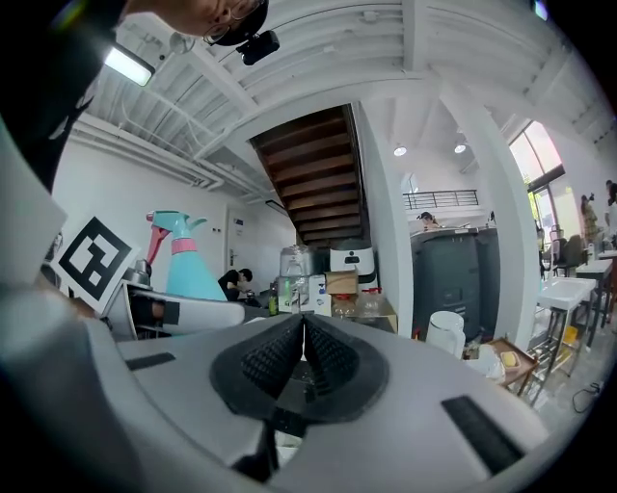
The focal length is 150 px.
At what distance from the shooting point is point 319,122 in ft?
4.645

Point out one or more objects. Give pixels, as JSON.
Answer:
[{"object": "spray bottle", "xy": [188, 262]}]

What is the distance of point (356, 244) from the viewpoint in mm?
1640

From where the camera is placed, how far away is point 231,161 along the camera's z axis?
2.075 m

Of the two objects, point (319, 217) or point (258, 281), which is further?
point (258, 281)

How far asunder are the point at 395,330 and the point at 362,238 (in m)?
2.035

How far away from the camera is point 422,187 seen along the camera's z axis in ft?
17.534

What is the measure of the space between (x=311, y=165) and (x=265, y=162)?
657 mm

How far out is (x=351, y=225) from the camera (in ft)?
8.436

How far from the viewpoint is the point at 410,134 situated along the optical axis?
3.831m

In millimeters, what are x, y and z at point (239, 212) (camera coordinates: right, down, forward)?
(-1575, -725, 3088)

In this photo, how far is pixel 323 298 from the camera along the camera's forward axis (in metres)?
0.703

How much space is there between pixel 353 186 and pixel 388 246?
1.328 metres

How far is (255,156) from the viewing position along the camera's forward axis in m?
1.838

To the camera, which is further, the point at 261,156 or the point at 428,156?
the point at 428,156

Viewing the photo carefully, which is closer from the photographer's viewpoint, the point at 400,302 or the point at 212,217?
the point at 400,302

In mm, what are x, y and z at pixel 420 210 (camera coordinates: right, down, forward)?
(5218, -1577, 5730)

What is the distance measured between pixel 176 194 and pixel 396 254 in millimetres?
3041
